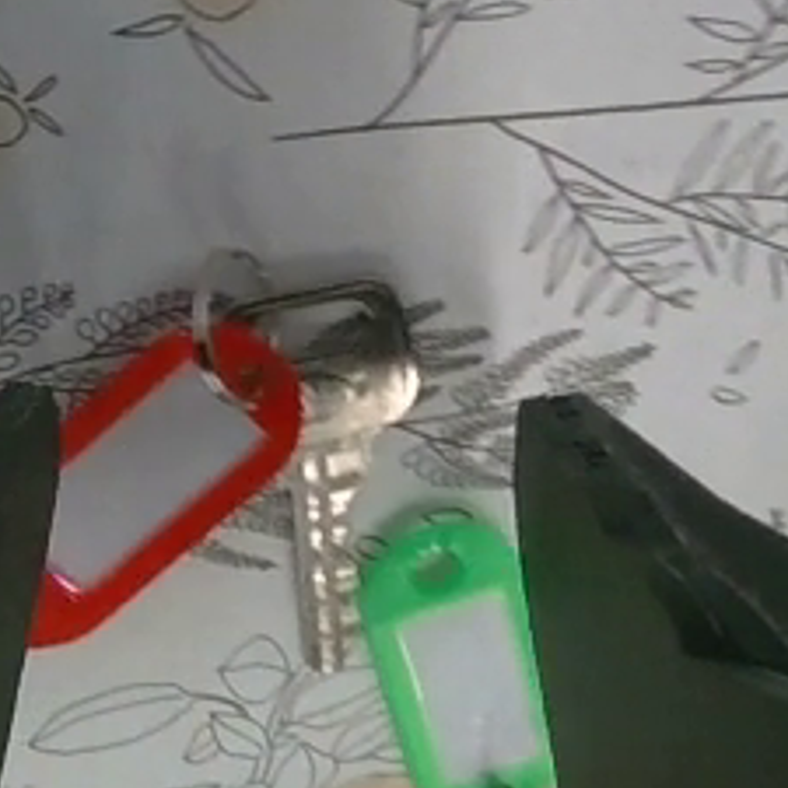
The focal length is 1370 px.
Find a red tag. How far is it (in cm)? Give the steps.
Location: (159, 457)
Endpoints: (78, 409), (195, 545)
Span in the image = √((195 - 78)² + (545 - 409)²) = 179 px
Physical span ≈ 2.2 cm
Distance from the camera = focal length · physical span / span in the image = 1370 · 2.2 / 179 = 16.8 cm
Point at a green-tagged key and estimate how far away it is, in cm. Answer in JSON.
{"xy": [439, 590], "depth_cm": 17.3}
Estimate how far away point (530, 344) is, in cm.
16.9
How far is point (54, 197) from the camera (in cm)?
14.9
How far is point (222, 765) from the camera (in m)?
0.176
